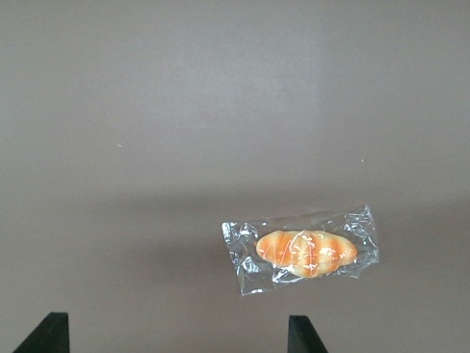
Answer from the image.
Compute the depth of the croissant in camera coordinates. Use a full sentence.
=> From the viewpoint of this photo, the croissant is 49.3 cm away.
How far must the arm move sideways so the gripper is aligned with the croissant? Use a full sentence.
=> Measured left/right from the fingertips, the croissant sits 15.6 cm to the right.
